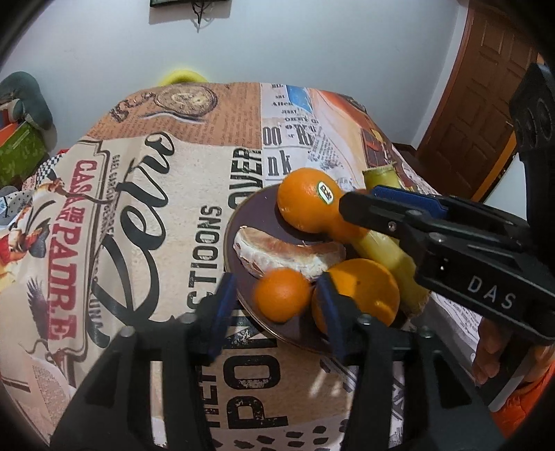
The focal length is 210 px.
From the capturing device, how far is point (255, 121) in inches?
14.01

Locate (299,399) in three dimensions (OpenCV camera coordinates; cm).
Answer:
(1.6, 12.8, 11.5)

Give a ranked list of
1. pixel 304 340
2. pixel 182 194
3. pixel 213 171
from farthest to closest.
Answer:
pixel 213 171
pixel 182 194
pixel 304 340

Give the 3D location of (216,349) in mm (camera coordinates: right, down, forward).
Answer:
(-25, 51, 73)

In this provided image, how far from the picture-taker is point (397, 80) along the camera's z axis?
1.199 metres

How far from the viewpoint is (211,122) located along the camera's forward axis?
0.323 m

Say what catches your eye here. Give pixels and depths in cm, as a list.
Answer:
- newsprint-covered worktop [167, 208]: 20.8 cm
- dark plate [243, 222]: 19.1 cm
- peeled segment [284, 255]: 16.4 cm
- small mandarin [282, 295]: 13.1 cm

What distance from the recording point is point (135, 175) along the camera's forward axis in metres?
0.204

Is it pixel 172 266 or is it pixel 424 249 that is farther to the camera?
pixel 172 266

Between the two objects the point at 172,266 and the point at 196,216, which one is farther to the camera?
the point at 196,216

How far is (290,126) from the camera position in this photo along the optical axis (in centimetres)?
35.2

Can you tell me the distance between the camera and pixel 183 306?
0.483ft

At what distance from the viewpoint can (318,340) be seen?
134mm

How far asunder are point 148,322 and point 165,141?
0.763 ft

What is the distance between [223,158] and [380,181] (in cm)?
20.1

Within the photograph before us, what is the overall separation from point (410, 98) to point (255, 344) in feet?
6.831

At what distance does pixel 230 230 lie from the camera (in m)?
0.179

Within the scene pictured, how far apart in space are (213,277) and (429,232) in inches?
6.16
